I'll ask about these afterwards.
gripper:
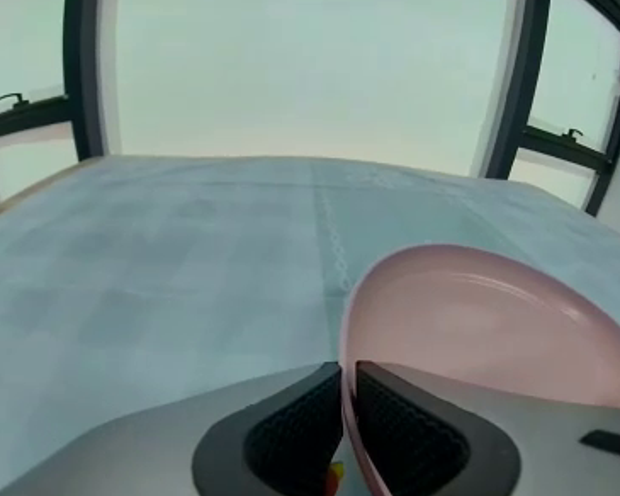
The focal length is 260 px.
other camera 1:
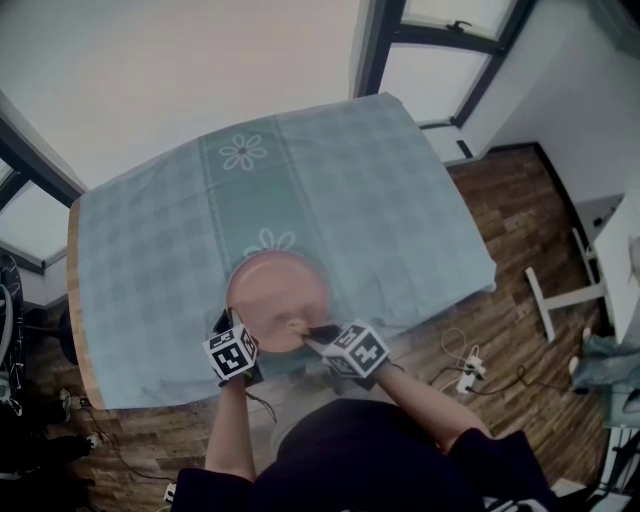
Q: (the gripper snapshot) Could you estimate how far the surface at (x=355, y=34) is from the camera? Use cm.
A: around 70.1 centimetres
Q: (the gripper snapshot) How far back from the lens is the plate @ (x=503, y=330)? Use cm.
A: around 15.4 centimetres
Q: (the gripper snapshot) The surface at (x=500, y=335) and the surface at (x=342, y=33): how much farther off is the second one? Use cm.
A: around 54.8 centimetres
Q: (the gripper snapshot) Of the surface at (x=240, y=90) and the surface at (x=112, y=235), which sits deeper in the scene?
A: the surface at (x=240, y=90)
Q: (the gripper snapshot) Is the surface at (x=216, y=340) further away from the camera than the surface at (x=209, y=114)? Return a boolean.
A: false
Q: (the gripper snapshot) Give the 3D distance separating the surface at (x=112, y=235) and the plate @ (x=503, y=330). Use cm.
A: around 41.0 centimetres
